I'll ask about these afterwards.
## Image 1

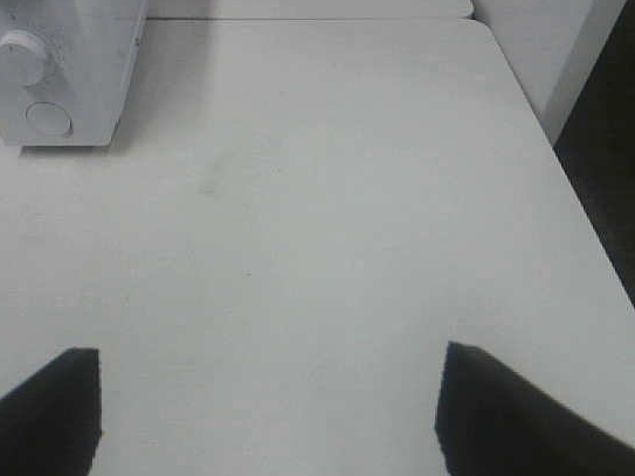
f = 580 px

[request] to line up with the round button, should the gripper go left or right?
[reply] Left
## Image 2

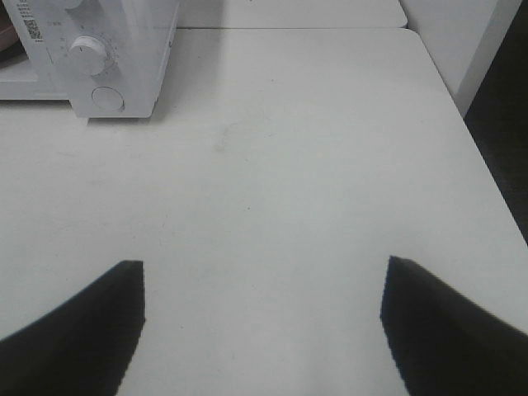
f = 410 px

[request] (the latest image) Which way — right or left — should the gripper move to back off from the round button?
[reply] Right
